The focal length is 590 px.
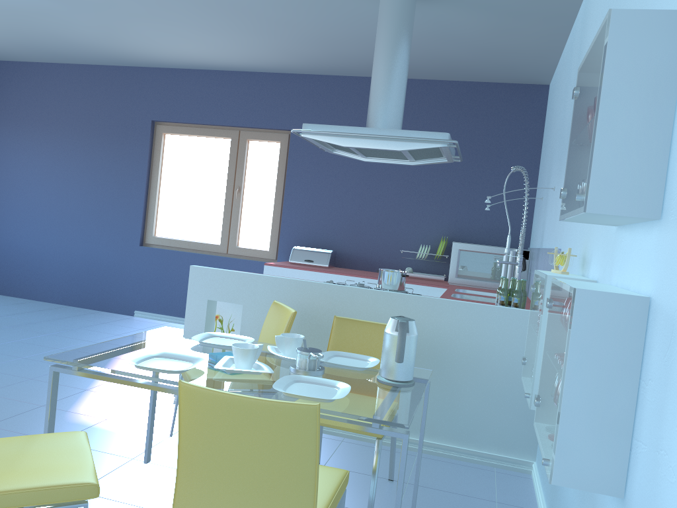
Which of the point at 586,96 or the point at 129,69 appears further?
the point at 129,69

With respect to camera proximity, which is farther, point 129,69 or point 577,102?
point 129,69

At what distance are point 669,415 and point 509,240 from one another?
3.06 meters

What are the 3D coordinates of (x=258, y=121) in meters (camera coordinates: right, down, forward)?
(-0.76, -1.26, 5.57)

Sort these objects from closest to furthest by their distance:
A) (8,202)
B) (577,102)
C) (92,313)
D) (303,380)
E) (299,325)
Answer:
1. (577,102)
2. (303,380)
3. (299,325)
4. (92,313)
5. (8,202)

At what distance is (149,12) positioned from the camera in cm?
423

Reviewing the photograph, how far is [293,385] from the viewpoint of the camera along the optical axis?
6.00ft

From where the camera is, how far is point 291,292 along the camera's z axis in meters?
3.19

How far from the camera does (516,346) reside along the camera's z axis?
2909 mm

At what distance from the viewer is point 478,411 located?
2.96 metres

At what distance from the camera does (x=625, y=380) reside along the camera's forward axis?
1293 millimetres

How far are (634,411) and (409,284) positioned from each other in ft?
11.0

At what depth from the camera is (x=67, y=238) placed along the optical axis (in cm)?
610

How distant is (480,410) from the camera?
2955 millimetres

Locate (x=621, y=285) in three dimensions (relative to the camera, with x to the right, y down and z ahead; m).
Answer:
(0.75, 0.08, 1.56)

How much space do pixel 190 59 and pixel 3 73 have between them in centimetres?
240

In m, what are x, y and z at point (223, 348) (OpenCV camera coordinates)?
(-0.44, 0.36, 2.25)

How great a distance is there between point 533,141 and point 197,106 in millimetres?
3157

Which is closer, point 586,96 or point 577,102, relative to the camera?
point 586,96

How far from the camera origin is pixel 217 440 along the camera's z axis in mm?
1377

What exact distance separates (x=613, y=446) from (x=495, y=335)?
1.64m

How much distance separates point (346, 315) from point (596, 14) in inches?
73.5

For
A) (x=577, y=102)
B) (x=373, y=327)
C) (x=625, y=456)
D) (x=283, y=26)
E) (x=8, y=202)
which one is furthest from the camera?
(x=8, y=202)
